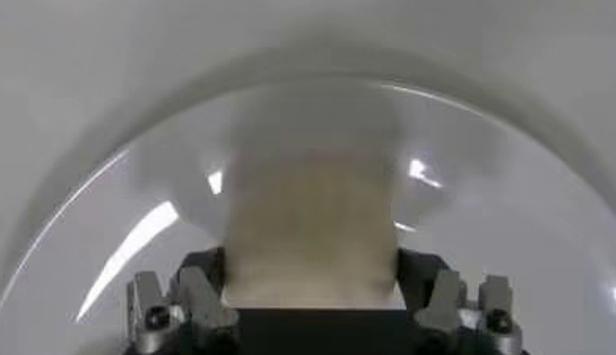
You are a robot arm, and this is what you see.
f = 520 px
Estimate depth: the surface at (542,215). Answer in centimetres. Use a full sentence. The distance between the camera and the surface at (542,215) comes out to 24.7 cm.
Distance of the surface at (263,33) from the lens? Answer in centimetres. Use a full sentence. Seen from the camera, the surface at (263,33) lies at a depth of 24.8 cm.
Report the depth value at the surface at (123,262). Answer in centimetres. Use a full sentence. The distance between the camera and the surface at (123,262) comes out to 23.3 cm.
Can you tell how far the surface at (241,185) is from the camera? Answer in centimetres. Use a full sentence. The depth of the surface at (241,185) is 23.6 cm.
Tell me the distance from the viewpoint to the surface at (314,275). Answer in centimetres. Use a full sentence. Measured from the camera, the surface at (314,275) is 24.5 cm away.
